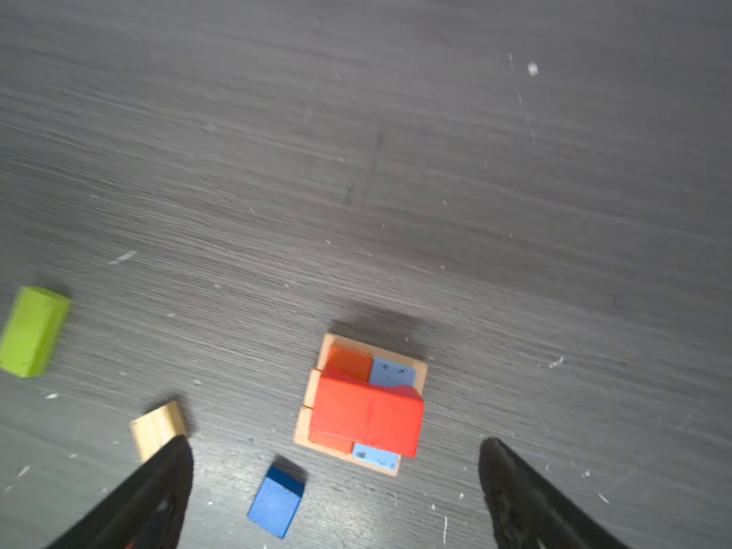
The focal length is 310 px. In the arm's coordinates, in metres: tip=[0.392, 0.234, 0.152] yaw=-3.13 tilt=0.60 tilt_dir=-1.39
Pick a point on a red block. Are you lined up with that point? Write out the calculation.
Red block: pixel (367, 417)
Where the gripper would land if lowered vertically: (352, 390)
Error right in the image ≈ 0.009 m
Error up in the image ≈ -0.014 m
Image right, in the arm's axes = (cos(yaw), sin(yaw)) = (cos(-3.13), sin(-3.13)) = (-1.000, -0.012)
Image up, in the arm's axes = (-sin(yaw), cos(yaw)) = (0.012, -1.000)
Move = error right * image right + error up * image up = 0.009 * (-1.000, -0.012) + (-0.014) * (0.012, -1.000) = (-0.009, 0.014) m
New position = tip + move = (0.392, 0.234) + (-0.009, 0.014) = (0.383, 0.248) m
Length of the move = sqrt((-0.009)^2 + 0.014^2) = 0.017 m
Lined up (within 0.02 m)? 0.017 < 0.02, so yes
